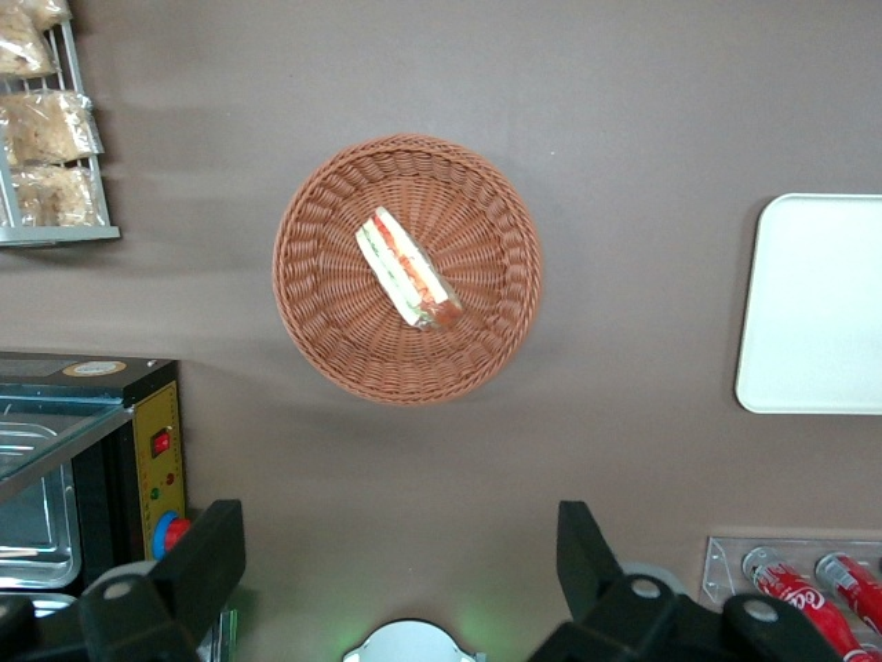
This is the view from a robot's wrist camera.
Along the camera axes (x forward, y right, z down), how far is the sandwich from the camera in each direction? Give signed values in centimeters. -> 54.0, -4.1, -7.0
